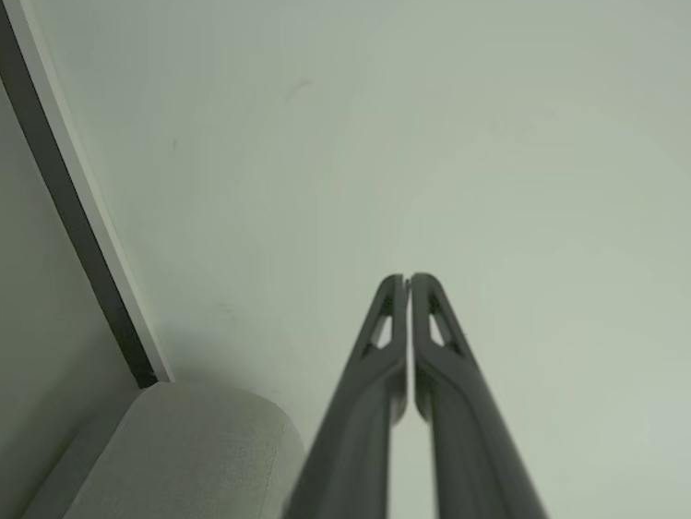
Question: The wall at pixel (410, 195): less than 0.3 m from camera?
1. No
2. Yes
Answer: 1. No

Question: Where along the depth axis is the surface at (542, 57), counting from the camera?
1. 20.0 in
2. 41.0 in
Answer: 1. 20.0 in

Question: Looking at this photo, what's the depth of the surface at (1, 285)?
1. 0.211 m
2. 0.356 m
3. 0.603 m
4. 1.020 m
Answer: 3. 0.603 m

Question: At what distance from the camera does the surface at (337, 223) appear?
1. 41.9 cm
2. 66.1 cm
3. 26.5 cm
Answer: 2. 66.1 cm

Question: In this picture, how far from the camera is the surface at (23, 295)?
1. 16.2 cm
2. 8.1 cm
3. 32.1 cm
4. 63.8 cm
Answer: 4. 63.8 cm

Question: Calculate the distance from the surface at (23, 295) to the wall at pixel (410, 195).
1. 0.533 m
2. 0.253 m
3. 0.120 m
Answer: 1. 0.533 m

